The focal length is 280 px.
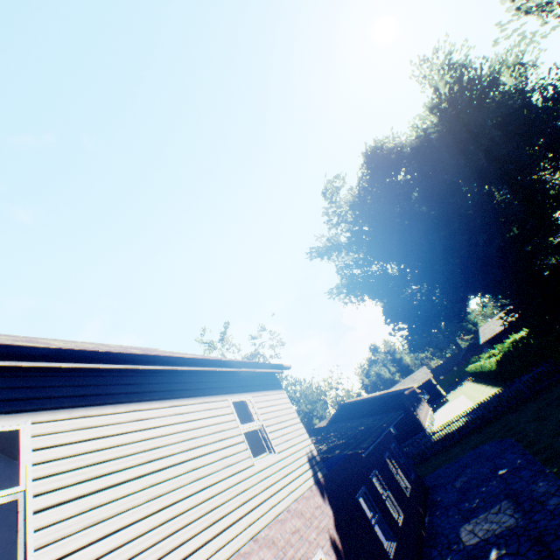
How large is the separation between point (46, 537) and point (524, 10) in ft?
80.1

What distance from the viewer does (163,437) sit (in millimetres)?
4852

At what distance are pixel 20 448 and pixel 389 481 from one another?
12.6m

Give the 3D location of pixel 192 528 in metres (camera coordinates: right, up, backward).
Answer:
(-1.31, -3.75, -4.22)

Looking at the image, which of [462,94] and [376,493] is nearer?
[376,493]

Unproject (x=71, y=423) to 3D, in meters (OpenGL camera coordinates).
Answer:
(-2.91, -2.00, -3.91)

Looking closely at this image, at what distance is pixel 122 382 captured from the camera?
4945 mm

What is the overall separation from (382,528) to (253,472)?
5.94 meters

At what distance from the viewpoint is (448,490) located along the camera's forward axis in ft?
42.2

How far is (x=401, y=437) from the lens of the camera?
2578cm

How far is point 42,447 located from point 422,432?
29.0 metres

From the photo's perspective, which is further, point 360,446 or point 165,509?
point 360,446

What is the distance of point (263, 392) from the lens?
8.38 meters

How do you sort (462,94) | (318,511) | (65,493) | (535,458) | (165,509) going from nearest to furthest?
1. (65,493)
2. (165,509)
3. (318,511)
4. (535,458)
5. (462,94)

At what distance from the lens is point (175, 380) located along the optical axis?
19.5 feet

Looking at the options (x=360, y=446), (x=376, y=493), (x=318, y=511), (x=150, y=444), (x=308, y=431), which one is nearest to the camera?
(x=150, y=444)

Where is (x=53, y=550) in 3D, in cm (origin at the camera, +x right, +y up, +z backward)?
(-241, -288, -298)

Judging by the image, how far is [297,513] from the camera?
6141 mm

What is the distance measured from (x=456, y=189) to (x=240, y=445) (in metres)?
30.9

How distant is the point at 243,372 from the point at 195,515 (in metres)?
3.88

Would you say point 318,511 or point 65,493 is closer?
point 65,493

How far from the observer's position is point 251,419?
956 centimetres

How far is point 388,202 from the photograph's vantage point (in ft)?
101
